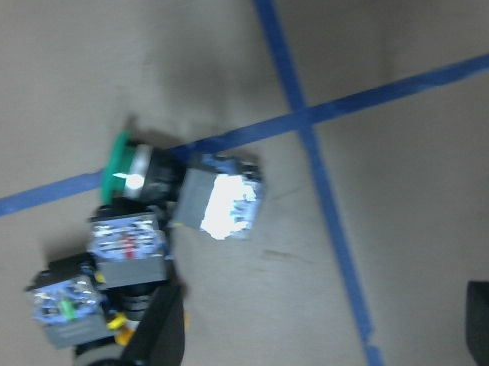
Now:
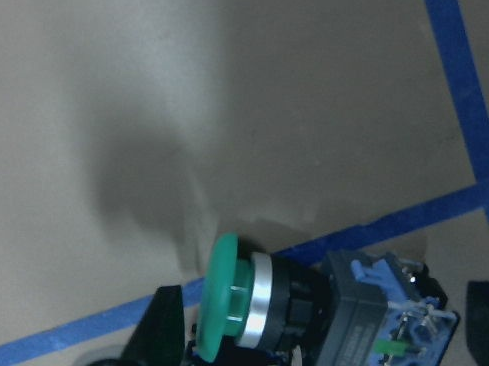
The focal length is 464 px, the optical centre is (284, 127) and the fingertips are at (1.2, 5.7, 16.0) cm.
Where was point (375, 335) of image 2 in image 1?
[210, 193]
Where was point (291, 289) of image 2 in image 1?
[159, 162]
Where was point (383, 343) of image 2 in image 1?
[216, 199]
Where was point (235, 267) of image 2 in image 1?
[124, 148]
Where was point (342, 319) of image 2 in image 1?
[189, 181]
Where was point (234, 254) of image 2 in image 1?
[124, 142]
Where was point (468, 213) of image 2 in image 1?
[286, 133]
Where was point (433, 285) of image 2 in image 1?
[259, 174]
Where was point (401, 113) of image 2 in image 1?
[240, 62]
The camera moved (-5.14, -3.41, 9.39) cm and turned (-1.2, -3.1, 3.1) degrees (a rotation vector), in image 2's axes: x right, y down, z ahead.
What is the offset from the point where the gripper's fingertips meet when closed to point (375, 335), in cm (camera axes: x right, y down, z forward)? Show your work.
Same point in image 1: (210, 193)
Lens distortion: small
Corrected for the turn = (210, 193) rotated by (1.2, 3.1, -3.1) degrees = (239, 186)
Shift in y = 186 − 335 = -149 px
Pixels from centre = 186 − 127 = 59 px
Depth = (focal length × move down − pixels from centre × move ahead) ÷ shift = (464 × (-3.41) − 59 × 9.39) ÷ (-149) = (-1582.24 − 554.01) ÷ (-149) = -2136.25 ÷ (-149) = 14.3 cm
Right of the camera = (x − centre x) × depth ÷ focal length = (375 − 284) × 14.3 ÷ 464 = 2.8 cm
Down from the camera = (y − centre y) × depth ÷ focal length = (335 − 127) × 14.3 ÷ 464 = 6.4 cm
From the fingertips = (right, down, depth) − fingertips = (2.8, 6.4, 14.3) − (1.2, 5.7, 16.0) = (1.6, 0.7, -1.7) cm
Is that point where the fingertips would close? yes
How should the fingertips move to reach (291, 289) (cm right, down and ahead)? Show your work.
Same point in image 1: (159, 162)
Lens distortion: small
Corrected for the turn = (159, 162) rotated by (1.2, 3.1, -3.1) degrees = (187, 158)
Shift in y = 158 − 289 = -131 px
Pixels from centre = 158 − 127 = 31 px
Depth = (focal length × move down − pixels from centre × move ahead) ÷ shift = (464 × (-3.41) − 31 × 9.39) ÷ (-131) = (-1582.24 − 291.09) ÷ (-131) = -1873.33 ÷ (-131) = 14.3 cm
Right of the camera = (x − centre x) × depth ÷ focal length = (291 − 284) × 14.3 ÷ 464 = 0.2 cm
Down from the camera = (y − centre y) × depth ÷ focal length = (289 − 127) × 14.3 ÷ 464 = 5.0 cm
From the fingertips = (right, down, depth) − fingertips = (0.2, 5.0, 14.3) − (1.2, 5.7, 16.0) = (-1.0, -0.7, -1.7) cm
Is that point where the fingertips would close? yes
